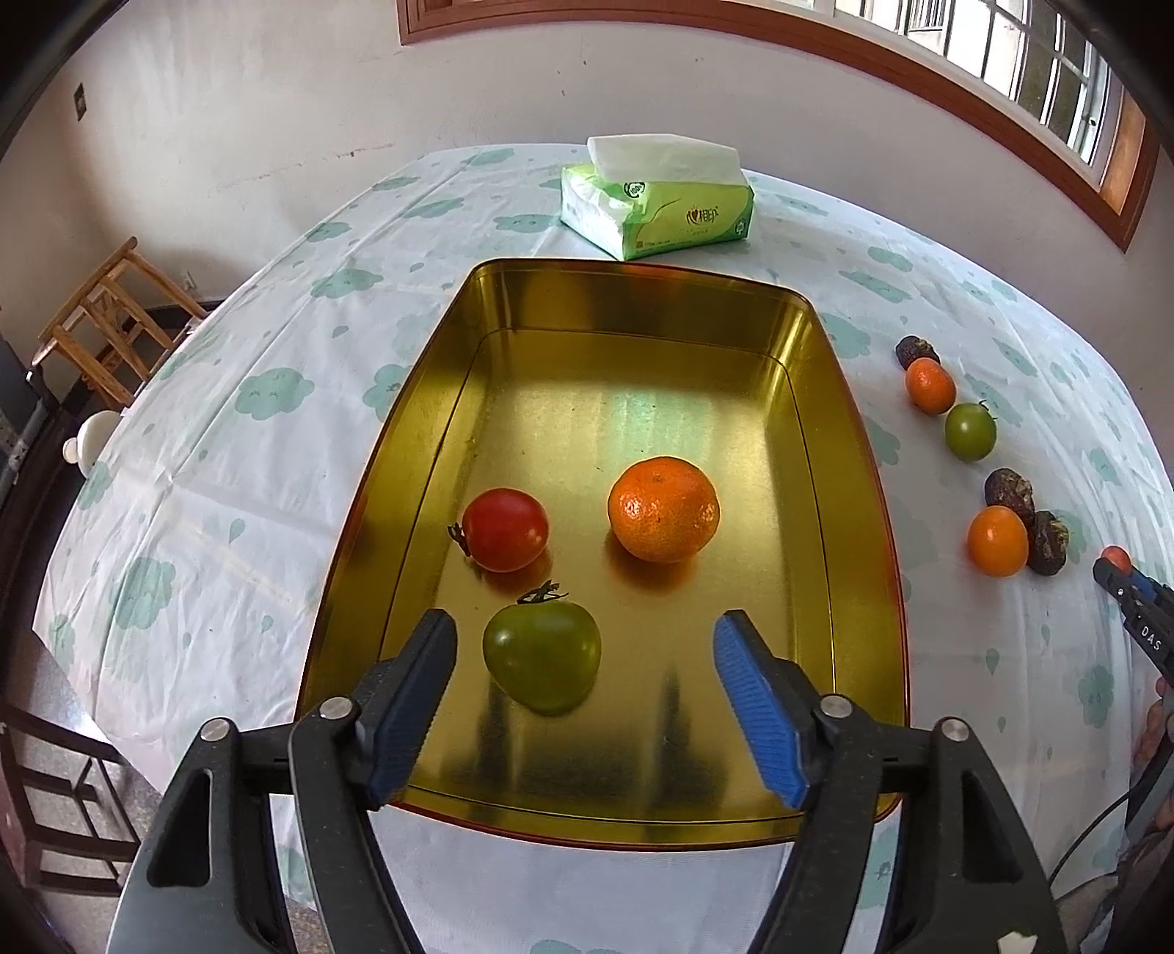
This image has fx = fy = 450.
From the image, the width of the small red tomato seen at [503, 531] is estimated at 1.2 inches.
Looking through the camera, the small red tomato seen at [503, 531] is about 6.1 inches away.
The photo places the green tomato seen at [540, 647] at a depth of 5.0 inches.
